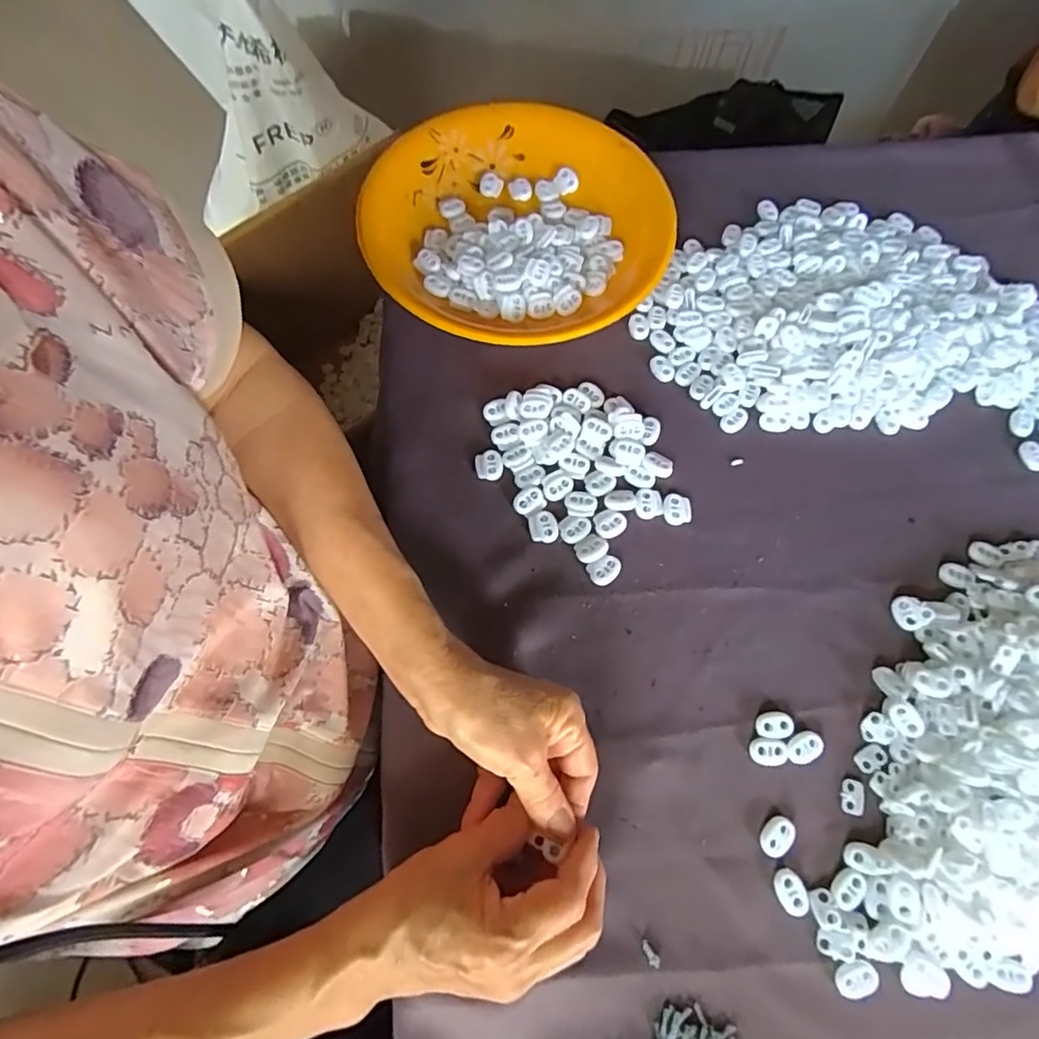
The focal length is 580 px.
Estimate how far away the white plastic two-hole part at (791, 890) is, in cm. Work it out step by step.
Opposite edges: (780, 869), (802, 917)
Physical size ≈ 2.9 cm
Size in the image = √((802 - 780)² + (917 - 869)²) = 53 px
Distance = focal length · physical size / size in the image = 580 · 2.9 / 53 = 31.7 cm
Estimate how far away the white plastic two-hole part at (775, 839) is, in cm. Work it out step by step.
Opposite edges: (777, 815), (777, 859)
Physical size ≈ 2.5 cm
Size in the image = 859 - 815 = 44 px
Distance = focal length · physical size / size in the image = 580 · 2.5 / 44 = 33.0 cm
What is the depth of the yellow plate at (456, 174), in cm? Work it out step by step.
Opposite edges: (356, 224), (677, 224)
Physical size ≈ 25.6 cm
Size in the image = 677 - 356 = 321 px
Distance = focal length · physical size / size in the image = 580 · 25.6 / 321 = 46.3 cm
